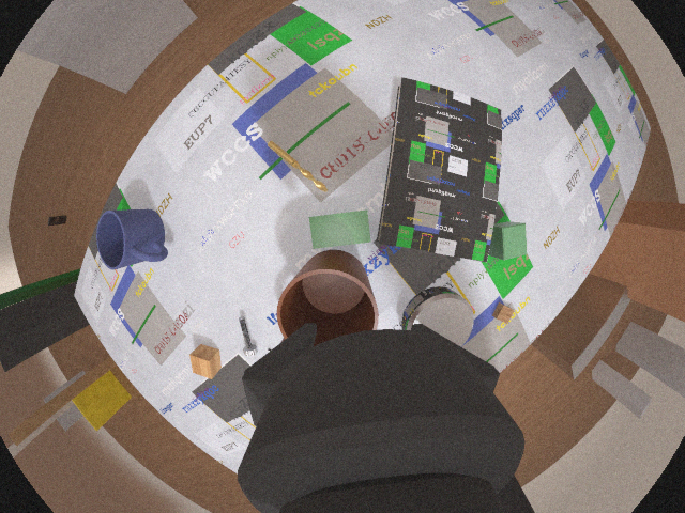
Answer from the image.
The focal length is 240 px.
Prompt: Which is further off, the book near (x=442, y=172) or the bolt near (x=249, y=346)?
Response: The bolt.

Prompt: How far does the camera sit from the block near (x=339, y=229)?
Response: 23.5 cm.

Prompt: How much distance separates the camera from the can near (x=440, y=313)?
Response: 24.3 cm.

